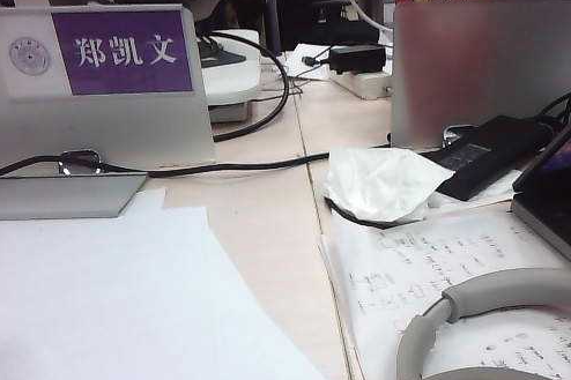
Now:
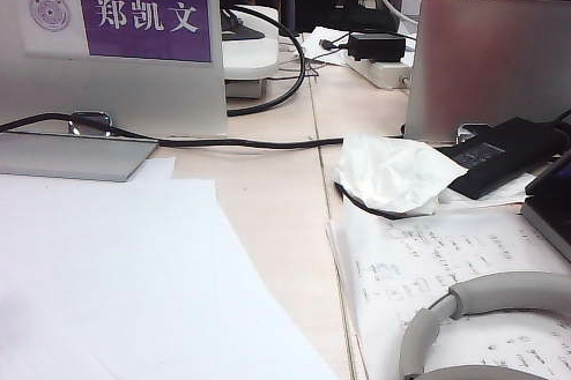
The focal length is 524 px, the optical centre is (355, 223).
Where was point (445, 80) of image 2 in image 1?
[425, 85]
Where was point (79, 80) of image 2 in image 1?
[64, 120]
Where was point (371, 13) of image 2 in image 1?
[354, 24]
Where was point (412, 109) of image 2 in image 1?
[395, 117]
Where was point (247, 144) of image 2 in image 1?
[236, 168]
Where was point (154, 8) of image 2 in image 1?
[131, 43]
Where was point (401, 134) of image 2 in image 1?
[388, 143]
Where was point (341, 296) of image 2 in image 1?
[337, 310]
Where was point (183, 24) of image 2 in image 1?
[161, 56]
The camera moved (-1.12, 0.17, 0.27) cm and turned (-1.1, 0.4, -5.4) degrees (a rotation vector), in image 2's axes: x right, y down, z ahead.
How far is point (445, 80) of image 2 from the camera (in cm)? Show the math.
In image 1: (425, 85)
Lens distortion: small
Without the rotation = (425, 85) rotated by (1.1, -0.4, 5.4) degrees = (435, 81)
Shift in x = 435 - 445 = -10 px
Pixels from centre = 435 - 355 = 80 px
Depth = (focal length · move right - pixels from centre · move ahead) / shift = (524 · (-1.12) - 80 · 0.27) / (-10) = (-586.88 - 21.6) / (-10) = -608.48 / (-10) = 60.8 cm
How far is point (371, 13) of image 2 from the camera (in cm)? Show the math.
In image 1: (354, 24)
Lens distortion: small
Without the rotation = (354, 24) rotated by (1.1, -0.4, 5.4) degrees = (370, 13)
Shift in x = 370 - 371 = -1 px, too small to triangulate
Depth by eye ≈ 320.6 cm
